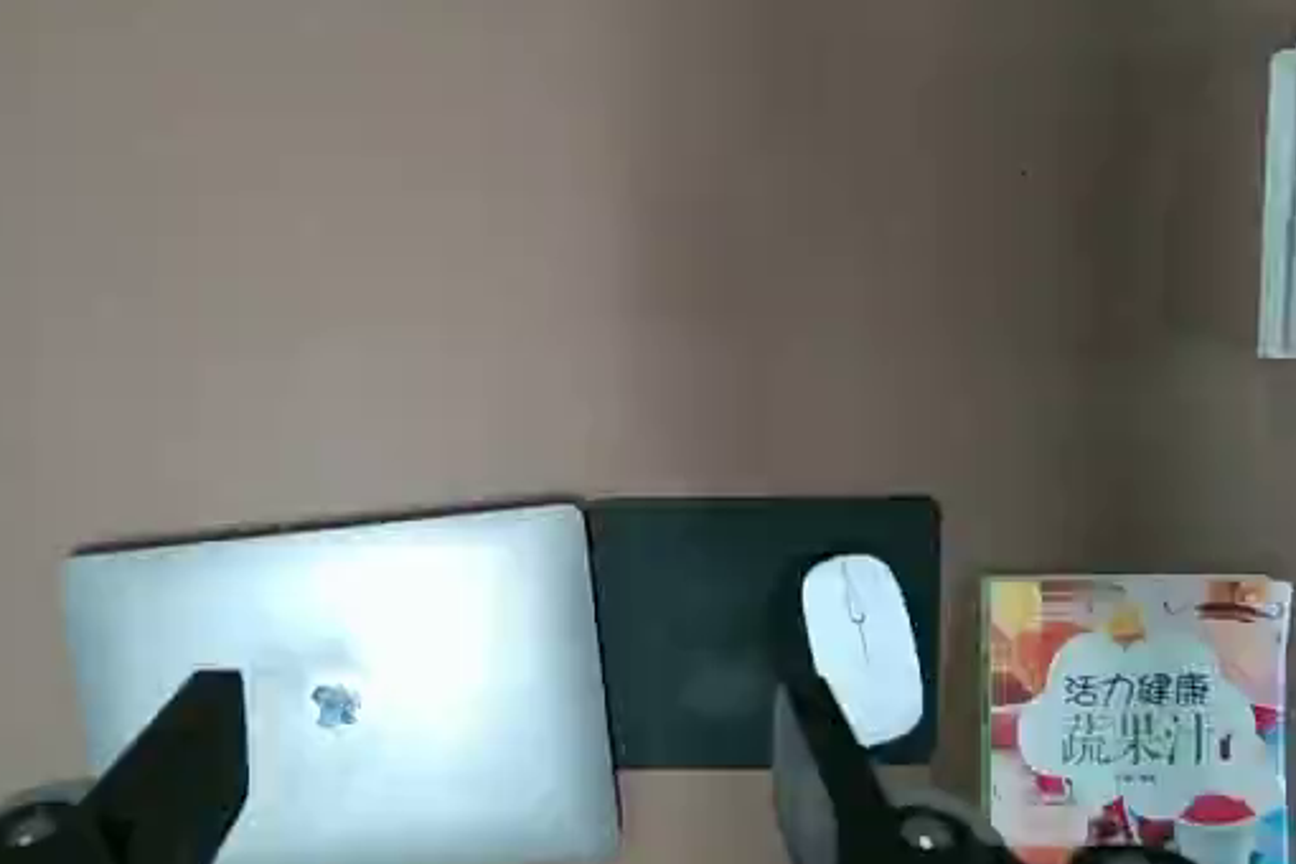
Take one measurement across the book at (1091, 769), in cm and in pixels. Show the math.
Real size: about 17.4 cm
Edges: (984, 771), (1283, 767)
Size in the image = sqrt((1283 - 984)^2 + (771 - 767)^2) = 299 px
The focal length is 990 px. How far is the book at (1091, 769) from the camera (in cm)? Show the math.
Depth = focal length * real size / size in the image = 990 * 17.4 / 299 = 57.6 cm
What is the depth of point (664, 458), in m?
0.569
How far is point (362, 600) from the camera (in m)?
0.564
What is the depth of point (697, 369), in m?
0.565
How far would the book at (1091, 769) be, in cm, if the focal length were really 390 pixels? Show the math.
Depth = focal length * real size / size in the image = 390 * 17.4 / 299 = 22.7 cm
